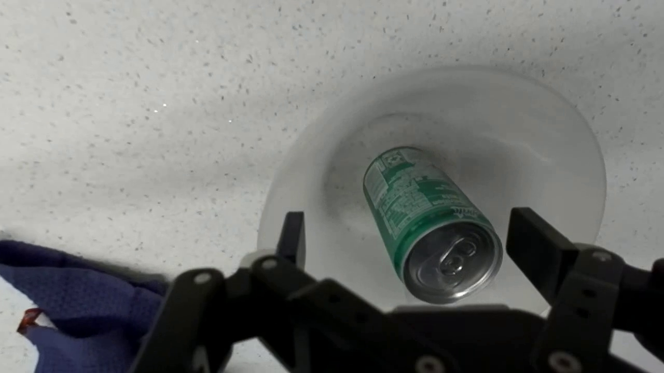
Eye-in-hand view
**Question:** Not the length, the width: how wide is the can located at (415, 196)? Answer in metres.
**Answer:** 0.053m

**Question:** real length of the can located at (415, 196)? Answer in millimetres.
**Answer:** 107mm

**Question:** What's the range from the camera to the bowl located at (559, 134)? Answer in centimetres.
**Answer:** 29.4cm

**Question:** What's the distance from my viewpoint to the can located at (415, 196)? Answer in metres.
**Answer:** 0.211m

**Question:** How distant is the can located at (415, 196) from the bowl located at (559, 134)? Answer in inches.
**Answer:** 6.3in

